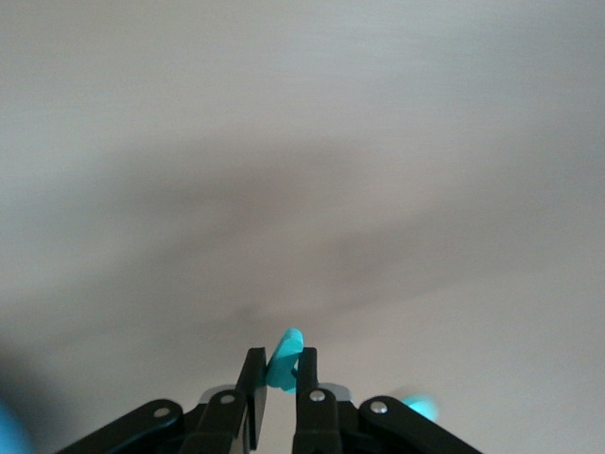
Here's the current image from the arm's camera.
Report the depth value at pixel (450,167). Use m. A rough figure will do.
Roughly 0.20 m
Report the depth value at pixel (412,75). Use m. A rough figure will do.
Roughly 0.18 m
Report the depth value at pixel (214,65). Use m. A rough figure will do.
Roughly 0.17 m
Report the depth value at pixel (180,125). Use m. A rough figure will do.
Roughly 0.18 m
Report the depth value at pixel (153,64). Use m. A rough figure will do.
Roughly 0.17 m
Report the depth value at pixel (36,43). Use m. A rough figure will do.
Roughly 0.17 m
